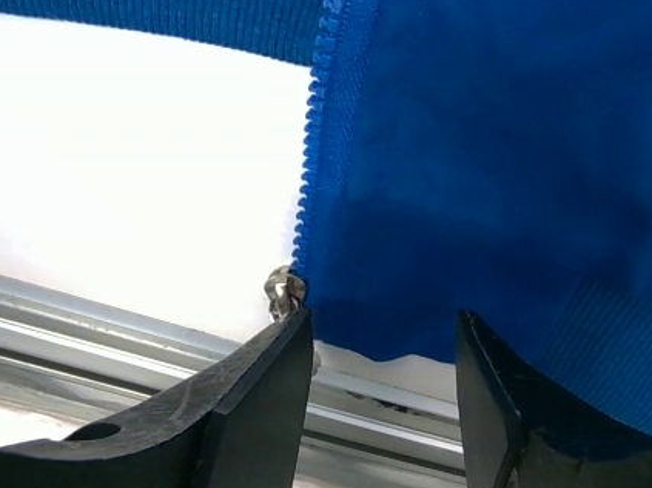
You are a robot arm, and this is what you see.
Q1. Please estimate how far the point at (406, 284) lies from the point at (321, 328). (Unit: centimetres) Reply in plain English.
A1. About 2.6 centimetres, straight-line.

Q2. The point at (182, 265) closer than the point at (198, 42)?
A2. No.

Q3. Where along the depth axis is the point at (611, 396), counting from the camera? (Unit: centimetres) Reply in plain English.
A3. It's 15.2 centimetres away.

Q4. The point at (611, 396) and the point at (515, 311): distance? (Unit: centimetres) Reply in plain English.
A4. Approximately 3.7 centimetres.

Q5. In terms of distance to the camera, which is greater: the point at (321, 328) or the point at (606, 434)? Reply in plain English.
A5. It would be the point at (321, 328).

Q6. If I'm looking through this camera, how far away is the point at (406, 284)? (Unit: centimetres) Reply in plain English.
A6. That's 14.9 centimetres.

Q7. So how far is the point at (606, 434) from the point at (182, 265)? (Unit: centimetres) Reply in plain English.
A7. It's about 11.4 centimetres.

